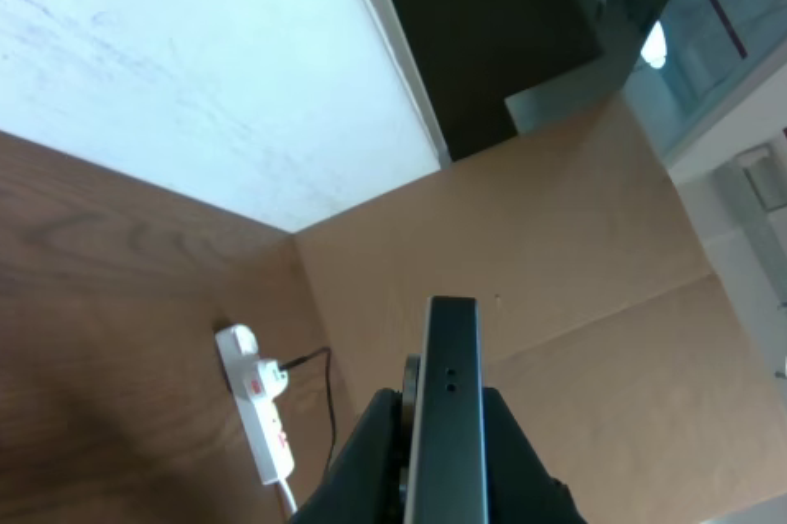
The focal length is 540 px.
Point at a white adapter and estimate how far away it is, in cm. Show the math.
Pixel: (258, 381)
Opposite edges: (239, 326), (289, 473)
Apparent size = √((289 - 239)² + (473 - 326)²) = 155 px
True size ≈ 20.5 cm
Distance = focal length · true size / apparent size = 540 · 20.5 / 155 = 71.4 cm
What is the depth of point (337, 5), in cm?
51.4
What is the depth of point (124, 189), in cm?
64.0
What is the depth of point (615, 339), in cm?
102.8
